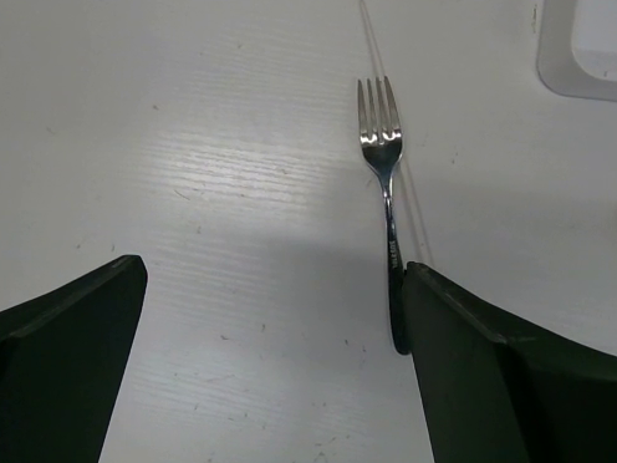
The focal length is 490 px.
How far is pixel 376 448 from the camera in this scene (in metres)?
0.307

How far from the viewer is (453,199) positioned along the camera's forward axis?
0.293 meters

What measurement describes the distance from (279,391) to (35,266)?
0.177 metres

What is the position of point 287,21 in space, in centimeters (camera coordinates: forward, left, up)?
(29.1, 1.2, 12.7)

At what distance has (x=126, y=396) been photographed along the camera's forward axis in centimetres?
31.4

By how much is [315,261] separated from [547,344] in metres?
0.218

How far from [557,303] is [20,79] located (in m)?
0.362

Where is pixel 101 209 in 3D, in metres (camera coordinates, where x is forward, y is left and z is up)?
(0.306, 0.132, 0.014)

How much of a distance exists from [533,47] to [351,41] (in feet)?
0.346

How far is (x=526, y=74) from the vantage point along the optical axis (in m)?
0.286

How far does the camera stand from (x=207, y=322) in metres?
0.307

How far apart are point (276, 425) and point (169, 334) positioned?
8.8 cm

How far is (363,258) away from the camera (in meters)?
0.299

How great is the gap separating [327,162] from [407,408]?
0.158 metres

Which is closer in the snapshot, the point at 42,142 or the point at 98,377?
the point at 98,377

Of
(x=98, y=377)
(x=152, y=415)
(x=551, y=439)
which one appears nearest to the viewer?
(x=551, y=439)

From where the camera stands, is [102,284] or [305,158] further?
[305,158]

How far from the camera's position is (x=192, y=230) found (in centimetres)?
30.3

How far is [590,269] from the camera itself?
0.292 m

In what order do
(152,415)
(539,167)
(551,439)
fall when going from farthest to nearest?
(152,415), (539,167), (551,439)

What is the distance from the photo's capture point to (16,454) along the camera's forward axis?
0.269 ft

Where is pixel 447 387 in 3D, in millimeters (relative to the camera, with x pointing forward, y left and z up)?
(109, -30, -34)

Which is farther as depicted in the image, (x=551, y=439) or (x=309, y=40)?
(x=309, y=40)
